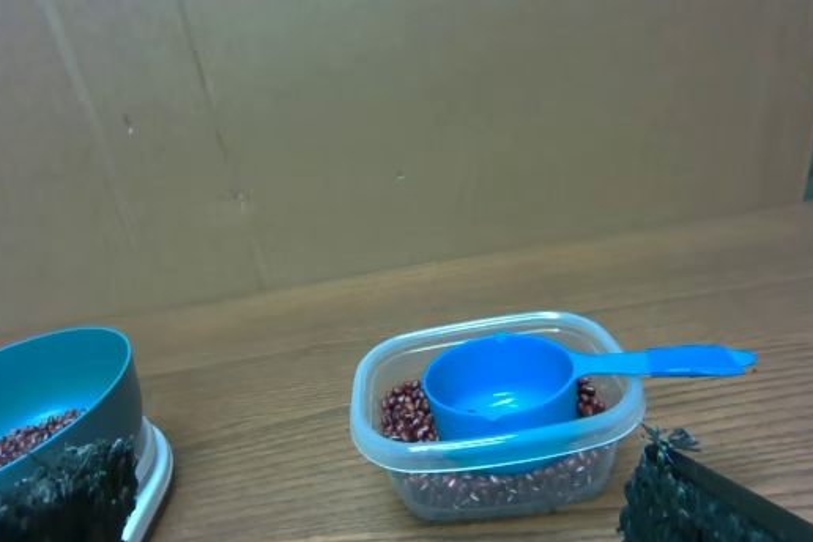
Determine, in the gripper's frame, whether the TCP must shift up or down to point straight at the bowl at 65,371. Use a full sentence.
In the end effector's frame, pointing straight at the bowl at 65,371 requires the gripper to move down.
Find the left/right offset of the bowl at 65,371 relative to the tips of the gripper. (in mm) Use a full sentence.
The lateral offset of the bowl at 65,371 from the gripper fingertips is 249mm to the left.
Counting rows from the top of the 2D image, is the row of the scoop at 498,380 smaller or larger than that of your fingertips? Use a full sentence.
The row number is smaller for the scoop at 498,380.
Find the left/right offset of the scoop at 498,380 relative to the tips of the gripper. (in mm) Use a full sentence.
The lateral offset of the scoop at 498,380 from the gripper fingertips is 71mm to the right.
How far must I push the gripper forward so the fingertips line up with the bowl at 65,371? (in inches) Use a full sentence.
The forward offset of the bowl at 65,371 from the gripper's fingertips along the gripper's axis is 9.9in.
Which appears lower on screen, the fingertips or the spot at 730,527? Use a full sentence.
The spot at 730,527 is lower in the photo.
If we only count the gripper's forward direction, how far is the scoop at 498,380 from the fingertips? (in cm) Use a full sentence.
Looking down the gripper's axis, the fingertips are behind the scoop at 498,380 by 20.7cm.
